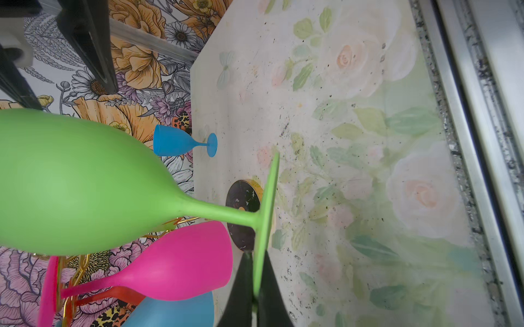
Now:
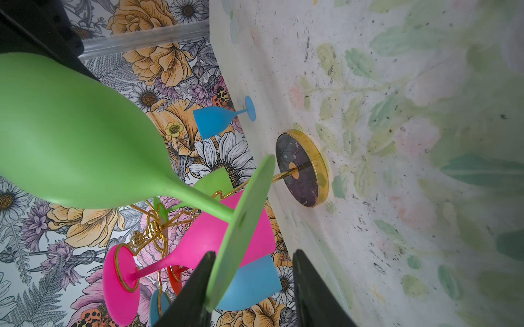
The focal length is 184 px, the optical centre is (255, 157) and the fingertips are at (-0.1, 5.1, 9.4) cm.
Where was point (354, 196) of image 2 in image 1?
[289, 249]
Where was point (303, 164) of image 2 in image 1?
[253, 211]
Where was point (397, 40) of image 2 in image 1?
[342, 156]
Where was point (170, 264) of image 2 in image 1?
[118, 284]
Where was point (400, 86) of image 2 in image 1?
[338, 182]
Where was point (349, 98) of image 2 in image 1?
[305, 175]
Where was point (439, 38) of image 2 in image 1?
[362, 166]
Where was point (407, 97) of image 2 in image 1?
[341, 191]
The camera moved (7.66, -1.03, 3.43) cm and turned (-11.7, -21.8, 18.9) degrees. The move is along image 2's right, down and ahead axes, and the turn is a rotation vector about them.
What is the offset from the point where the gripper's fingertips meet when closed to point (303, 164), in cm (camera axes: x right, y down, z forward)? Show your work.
In image 1: (253, 211)
Lens distortion: small
Without the rotation = (253, 211) rotated by (11.7, 21.8, -18.9) degrees = (337, 161)
Disparity in x = 337 − 303 = 34 px
Pixels from centre = 337 − 255 = 82 px
Depth = (focal length × move right − pixels from centre × move ahead) / disparity = (184 × 7.66 − 82 × 3.43) / 34 = (1409.44 − 281.26) / 34 = 1128.18 / 34 = 33.2 cm
Right of the camera ≈ 8.7 cm
Down from the camera ≈ 1.1 cm
From the fingertips = (right, down, depth) − fingertips = (8.7, 1.1, 33.2) − (-0.1, 5.1, 9.4) = (8.8, -4.0, 23.8) cm
Between the fingers? no
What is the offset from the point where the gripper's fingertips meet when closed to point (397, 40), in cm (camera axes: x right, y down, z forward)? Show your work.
In image 1: (342, 156)
Lens distortion: small
Without the rotation = (342, 156) rotated by (11.7, 21.8, -18.9) degrees = (444, 57)
Disparity in x = 444 − 397 = 47 px
Pixels from centre = 444 − 255 = 189 px
Depth = (focal length × move right − pixels from centre × move ahead) / disparity = (184 × 7.66 − 189 × 3.43) / 47 = (1409.44 − 648.27) / 47 = 761.17 / 47 = 16.2 cm
Right of the camera ≈ 12.6 cm
Down from the camera ≈ -9.7 cm
From the fingertips = (right, down, depth) − fingertips = (12.6, -9.7, 16.2) − (-0.1, 5.1, 9.4) = (12.7, -14.8, 6.8) cm
Between the fingers? no
